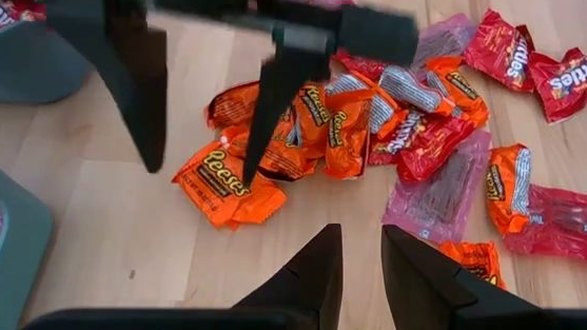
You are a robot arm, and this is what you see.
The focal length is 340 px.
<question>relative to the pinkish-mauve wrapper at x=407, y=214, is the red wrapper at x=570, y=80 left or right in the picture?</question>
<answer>right</answer>
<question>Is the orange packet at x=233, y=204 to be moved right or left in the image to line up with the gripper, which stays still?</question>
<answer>right</answer>
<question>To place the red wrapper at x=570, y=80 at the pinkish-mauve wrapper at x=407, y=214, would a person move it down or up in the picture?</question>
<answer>down</answer>
